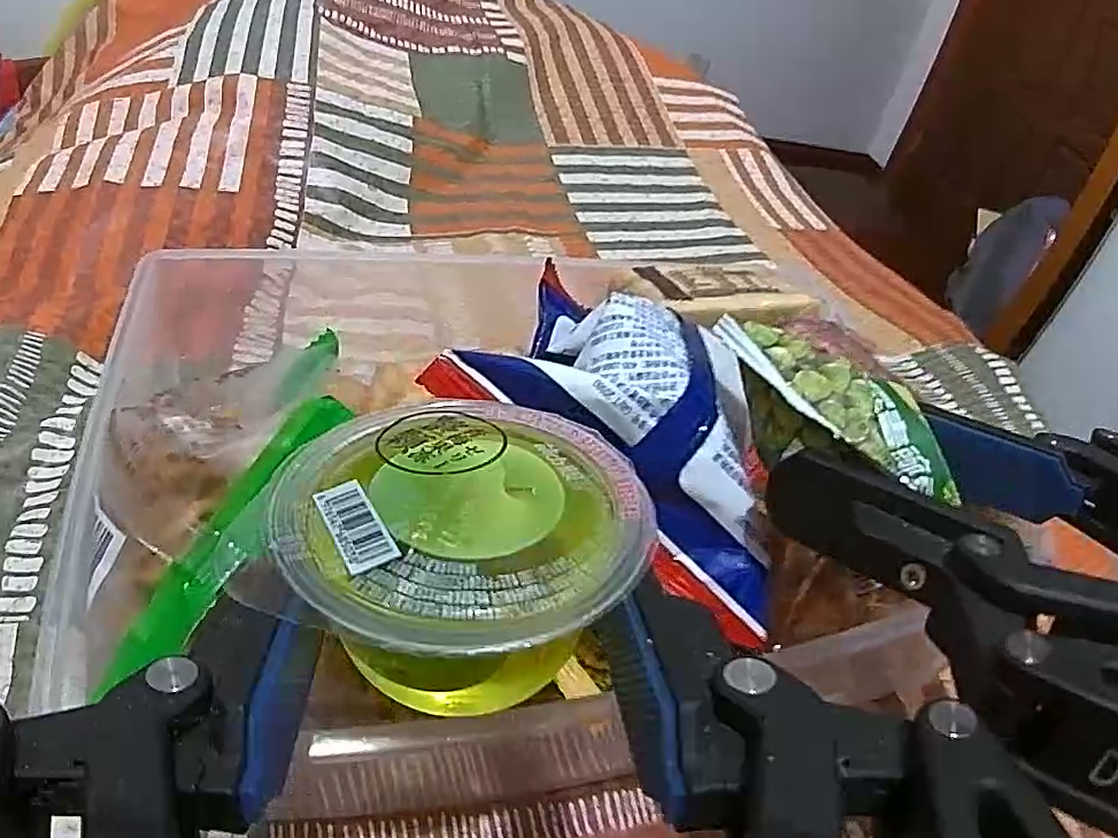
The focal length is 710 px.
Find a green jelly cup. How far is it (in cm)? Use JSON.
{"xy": [453, 539], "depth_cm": 9.8}
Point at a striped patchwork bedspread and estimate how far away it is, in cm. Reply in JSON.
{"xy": [255, 93], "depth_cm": 43.8}
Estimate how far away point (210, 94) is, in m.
0.435
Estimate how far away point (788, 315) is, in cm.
22.3
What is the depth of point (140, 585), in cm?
12.4
